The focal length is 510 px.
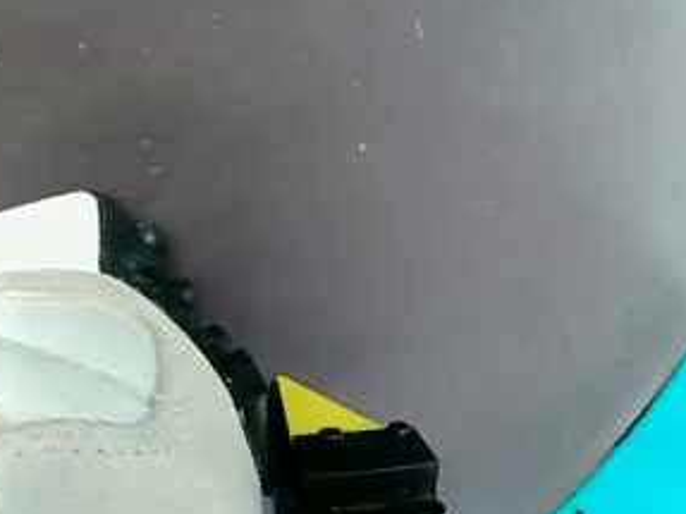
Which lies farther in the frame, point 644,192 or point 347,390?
point 644,192

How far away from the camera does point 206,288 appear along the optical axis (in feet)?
0.484

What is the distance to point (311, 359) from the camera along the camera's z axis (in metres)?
0.171

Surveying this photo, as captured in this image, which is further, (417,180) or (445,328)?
(445,328)

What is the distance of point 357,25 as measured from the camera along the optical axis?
0.508ft

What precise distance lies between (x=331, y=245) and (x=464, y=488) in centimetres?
15.5

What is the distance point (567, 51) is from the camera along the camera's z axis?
210mm

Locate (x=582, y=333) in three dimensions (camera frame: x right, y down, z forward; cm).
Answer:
(13.3, 4.4, 25.3)

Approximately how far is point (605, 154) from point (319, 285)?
0.574 ft

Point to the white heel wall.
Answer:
(77,424)

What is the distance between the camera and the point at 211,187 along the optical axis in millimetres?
142

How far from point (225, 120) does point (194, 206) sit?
2.7 centimetres

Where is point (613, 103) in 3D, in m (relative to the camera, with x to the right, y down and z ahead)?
(0.150, -0.074, 0.236)

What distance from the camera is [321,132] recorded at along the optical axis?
156 mm

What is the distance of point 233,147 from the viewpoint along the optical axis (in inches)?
5.62

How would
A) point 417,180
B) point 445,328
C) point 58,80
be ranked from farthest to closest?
point 445,328, point 417,180, point 58,80

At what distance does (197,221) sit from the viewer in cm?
14.2

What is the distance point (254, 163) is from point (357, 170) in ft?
0.117
